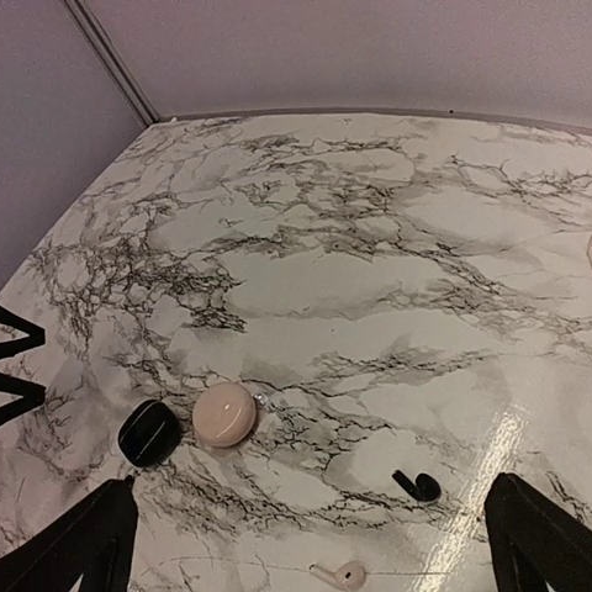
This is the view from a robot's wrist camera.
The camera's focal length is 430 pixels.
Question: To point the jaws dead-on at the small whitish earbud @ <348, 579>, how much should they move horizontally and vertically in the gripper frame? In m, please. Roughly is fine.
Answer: The alignment correction needed for the small whitish earbud @ <348, 579> in the end effector's frame is 0.02 m to the right and 0.15 m down.

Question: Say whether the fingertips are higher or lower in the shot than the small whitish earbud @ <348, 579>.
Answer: The fingertips are higher in the shot.

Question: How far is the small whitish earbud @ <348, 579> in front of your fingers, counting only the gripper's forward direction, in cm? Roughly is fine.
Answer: Something like 5 cm.

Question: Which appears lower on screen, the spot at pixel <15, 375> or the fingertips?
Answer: In the image, the fingertips appear lower than the spot at pixel <15, 375>.

